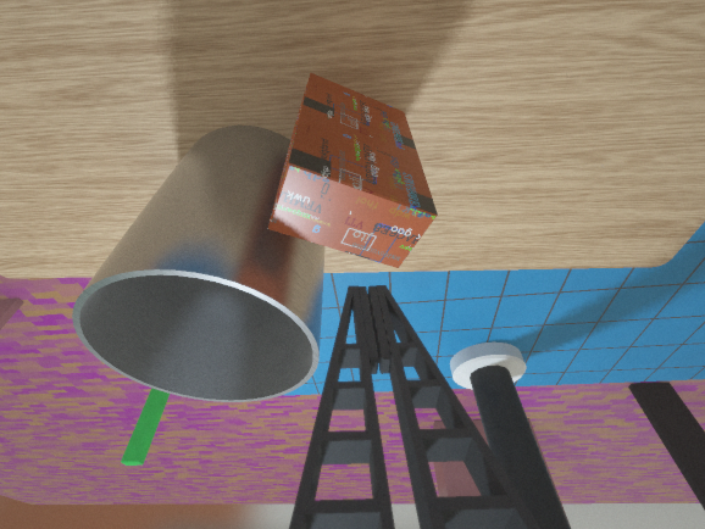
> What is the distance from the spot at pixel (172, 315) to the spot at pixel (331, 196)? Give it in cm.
16.1 cm
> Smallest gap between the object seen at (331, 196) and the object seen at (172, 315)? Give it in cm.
1.0 cm
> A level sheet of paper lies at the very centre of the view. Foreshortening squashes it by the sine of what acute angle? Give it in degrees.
46°
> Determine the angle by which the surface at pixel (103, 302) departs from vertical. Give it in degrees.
0°
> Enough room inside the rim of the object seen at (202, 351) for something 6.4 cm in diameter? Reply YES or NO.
YES
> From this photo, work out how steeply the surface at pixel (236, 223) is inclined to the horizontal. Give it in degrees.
90°
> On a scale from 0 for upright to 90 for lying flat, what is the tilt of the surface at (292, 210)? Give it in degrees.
90°
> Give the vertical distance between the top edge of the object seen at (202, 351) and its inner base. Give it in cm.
14.2 cm
